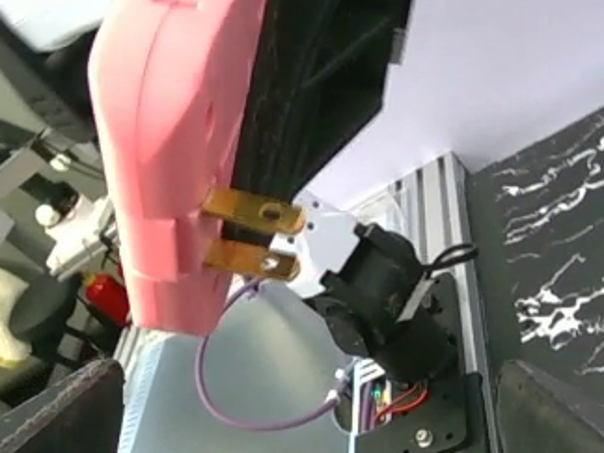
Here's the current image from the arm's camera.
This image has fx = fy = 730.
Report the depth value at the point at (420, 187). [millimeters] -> 851 millimeters
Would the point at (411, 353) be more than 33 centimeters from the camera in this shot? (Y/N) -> Y
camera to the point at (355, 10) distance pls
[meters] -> 0.176 meters
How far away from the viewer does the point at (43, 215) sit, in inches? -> 58.4 inches
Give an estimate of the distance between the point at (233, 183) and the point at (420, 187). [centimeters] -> 73.1 centimeters
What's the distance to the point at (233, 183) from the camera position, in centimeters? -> 13.7 centimeters
